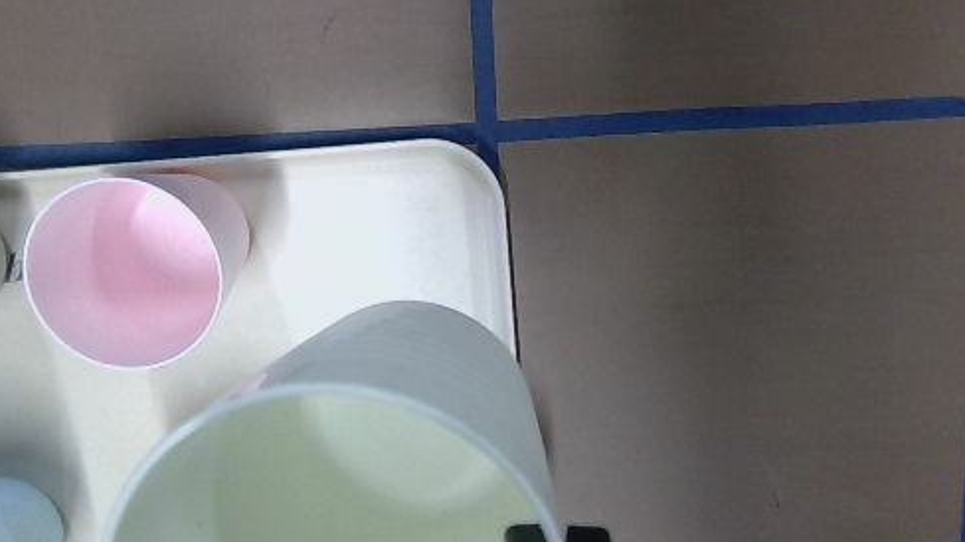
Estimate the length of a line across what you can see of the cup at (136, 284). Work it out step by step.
True span ≈ 8.8 cm
Endpoints: (136, 177), (136, 366)
Span in the image = 366 - 177 = 189 px
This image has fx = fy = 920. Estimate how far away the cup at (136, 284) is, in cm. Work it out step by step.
Distance from the camera = focal length · true span / span in the image = 920 · 8.8 / 189 = 42.8 cm
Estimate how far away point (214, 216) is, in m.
0.399
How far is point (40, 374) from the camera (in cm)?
44.5
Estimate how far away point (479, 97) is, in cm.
43.1
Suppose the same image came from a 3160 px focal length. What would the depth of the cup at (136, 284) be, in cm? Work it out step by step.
Distance from the camera = focal length · true span / span in the image = 3160 · 8.8 / 189 = 147.1 cm
